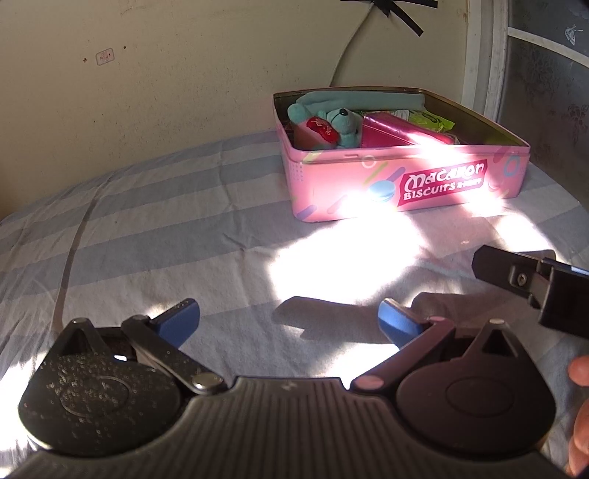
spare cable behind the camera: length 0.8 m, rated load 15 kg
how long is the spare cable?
0.8 m long
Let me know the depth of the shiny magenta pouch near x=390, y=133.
24.8 centimetres
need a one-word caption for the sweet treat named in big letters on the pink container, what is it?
Macaron
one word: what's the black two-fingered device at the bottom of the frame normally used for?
Gripping
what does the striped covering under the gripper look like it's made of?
It looks like woven fabric.
